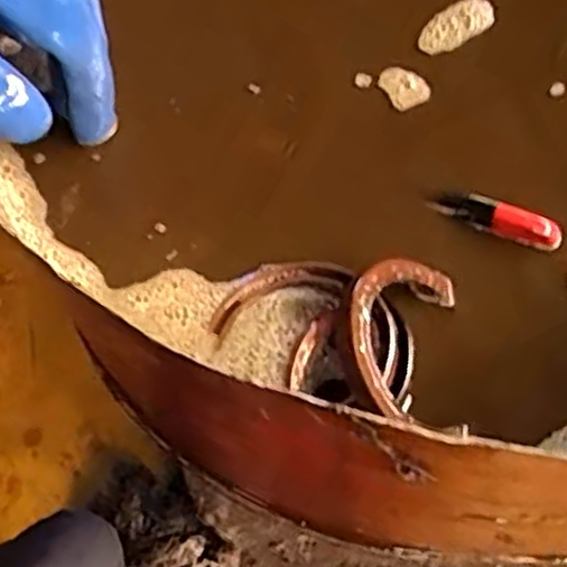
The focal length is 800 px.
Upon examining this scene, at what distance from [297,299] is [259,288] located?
18mm

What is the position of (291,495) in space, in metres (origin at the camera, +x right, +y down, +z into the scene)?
(0.003, 0.108, 0.403)

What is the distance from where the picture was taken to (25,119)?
379 millimetres

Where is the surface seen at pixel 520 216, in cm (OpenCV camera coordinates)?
(10.5, -2.9, 38.2)

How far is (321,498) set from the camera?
15.25 inches

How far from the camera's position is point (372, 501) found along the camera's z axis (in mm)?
363

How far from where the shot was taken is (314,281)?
0.369 metres

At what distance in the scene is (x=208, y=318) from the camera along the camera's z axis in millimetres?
369

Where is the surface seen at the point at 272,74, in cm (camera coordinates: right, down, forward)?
(-0.9, -12.4, 48.6)

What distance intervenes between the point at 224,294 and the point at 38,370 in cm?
37.2

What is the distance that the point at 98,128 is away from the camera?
40.5 cm

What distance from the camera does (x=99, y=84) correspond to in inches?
15.30

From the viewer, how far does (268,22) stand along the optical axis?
1.569ft

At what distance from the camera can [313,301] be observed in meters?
0.371

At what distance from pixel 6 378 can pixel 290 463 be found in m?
0.418
